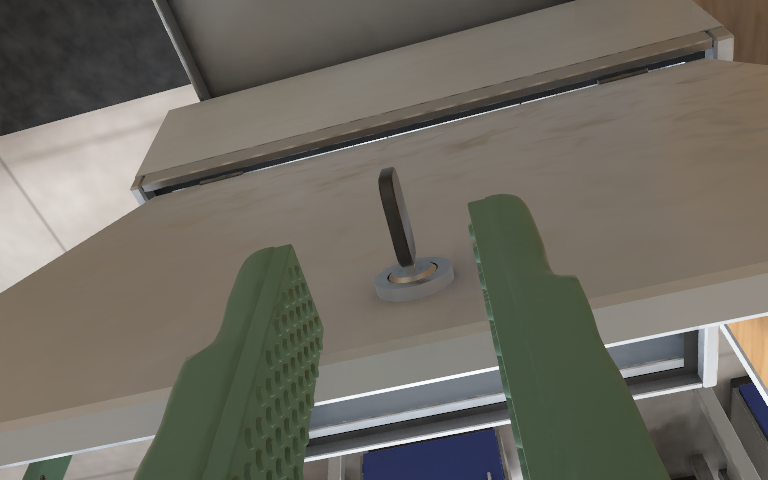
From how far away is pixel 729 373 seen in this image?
7.022 feet

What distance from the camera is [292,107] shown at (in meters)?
0.578

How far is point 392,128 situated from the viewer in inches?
20.24

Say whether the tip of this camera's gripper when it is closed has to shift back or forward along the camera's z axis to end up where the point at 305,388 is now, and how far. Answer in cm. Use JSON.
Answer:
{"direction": "back", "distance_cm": 2.9}

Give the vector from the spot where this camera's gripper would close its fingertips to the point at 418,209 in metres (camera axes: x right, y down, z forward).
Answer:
(0.013, -0.013, 0.142)

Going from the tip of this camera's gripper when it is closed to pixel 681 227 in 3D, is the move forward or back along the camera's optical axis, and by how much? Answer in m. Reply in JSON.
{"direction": "forward", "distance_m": 0.047}

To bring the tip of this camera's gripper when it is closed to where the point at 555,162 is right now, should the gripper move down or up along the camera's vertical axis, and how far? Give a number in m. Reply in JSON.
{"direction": "up", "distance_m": 0.035}

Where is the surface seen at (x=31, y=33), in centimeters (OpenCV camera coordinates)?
(-74.5, -43.7, 142.0)

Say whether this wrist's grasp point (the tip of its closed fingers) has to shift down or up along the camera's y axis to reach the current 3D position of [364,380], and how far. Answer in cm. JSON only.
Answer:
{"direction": "down", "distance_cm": 3.6}

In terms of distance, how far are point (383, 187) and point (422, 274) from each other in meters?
0.030

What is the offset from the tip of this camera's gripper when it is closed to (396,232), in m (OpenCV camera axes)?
(0.002, -0.002, 0.041)

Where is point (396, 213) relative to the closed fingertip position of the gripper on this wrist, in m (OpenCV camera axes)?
(0.002, -0.007, 0.040)

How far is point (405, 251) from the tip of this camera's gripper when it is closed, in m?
0.043

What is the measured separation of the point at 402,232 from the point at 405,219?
0.46 inches

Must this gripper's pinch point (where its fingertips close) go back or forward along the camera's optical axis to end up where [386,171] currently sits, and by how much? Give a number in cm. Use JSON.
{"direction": "forward", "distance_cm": 4.8}

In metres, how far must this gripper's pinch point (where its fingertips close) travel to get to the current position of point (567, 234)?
0.086

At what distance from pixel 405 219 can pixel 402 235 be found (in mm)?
12

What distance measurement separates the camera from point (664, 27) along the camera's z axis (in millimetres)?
512

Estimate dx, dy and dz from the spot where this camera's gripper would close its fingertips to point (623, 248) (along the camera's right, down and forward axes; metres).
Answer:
(0.066, 0.003, 0.043)

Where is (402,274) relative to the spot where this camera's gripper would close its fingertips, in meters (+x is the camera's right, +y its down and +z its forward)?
(0.004, 0.010, 0.055)
